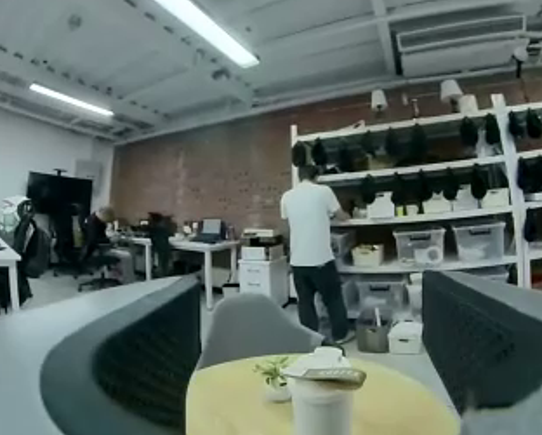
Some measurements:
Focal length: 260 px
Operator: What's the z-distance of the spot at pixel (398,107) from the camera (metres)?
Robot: 2.67
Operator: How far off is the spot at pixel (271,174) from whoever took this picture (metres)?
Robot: 3.54
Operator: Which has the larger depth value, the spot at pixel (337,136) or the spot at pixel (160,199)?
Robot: spot at pixel (160,199)
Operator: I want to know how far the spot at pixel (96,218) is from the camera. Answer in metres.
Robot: 3.60
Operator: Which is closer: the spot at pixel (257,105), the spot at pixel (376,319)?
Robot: spot at pixel (376,319)
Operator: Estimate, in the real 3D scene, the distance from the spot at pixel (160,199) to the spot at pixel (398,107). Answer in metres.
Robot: 4.03
